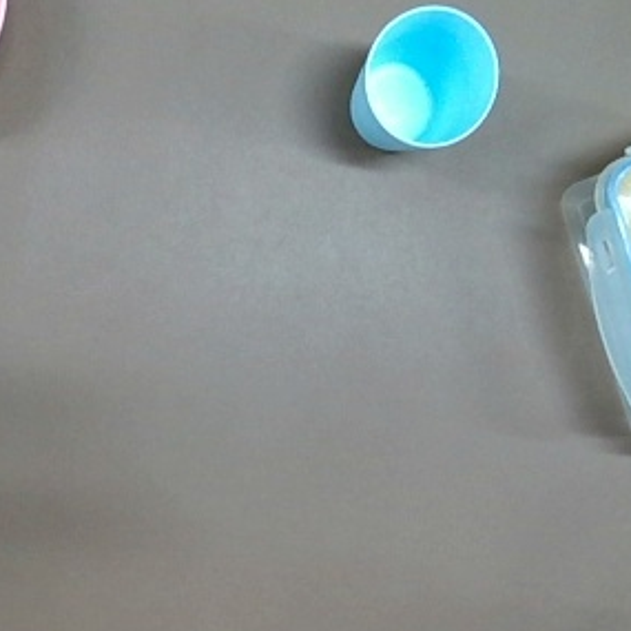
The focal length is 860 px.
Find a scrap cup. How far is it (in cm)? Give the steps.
Position in the image: (428, 83)
Edge pixels: (423, 7), (423, 147)
Size in the image = 147 - 7 = 140 px
Real size: about 8.3 cm
Depth = focal length * real size / size in the image = 860 * 8.3 / 140 = 51.0 cm
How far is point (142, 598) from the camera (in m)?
0.61
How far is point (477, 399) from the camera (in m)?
0.60
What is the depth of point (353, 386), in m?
0.59
